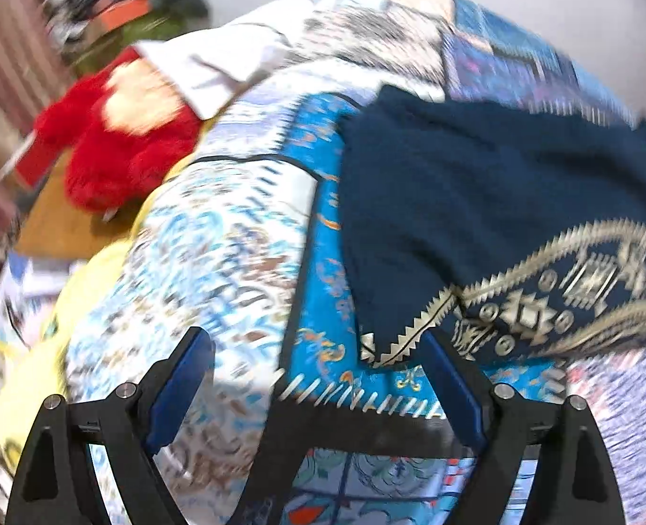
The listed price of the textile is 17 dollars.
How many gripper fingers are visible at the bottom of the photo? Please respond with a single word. Two
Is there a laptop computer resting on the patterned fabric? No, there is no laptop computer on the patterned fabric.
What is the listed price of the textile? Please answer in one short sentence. The listed price of the textile is 17 dollars.
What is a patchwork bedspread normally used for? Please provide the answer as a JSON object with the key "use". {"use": "covering a bed"}
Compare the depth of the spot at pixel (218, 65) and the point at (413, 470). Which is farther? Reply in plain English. Of the spot at pixel (218, 65) and the point at (413, 470), the one farther from the camera is the spot at pixel (218, 65).
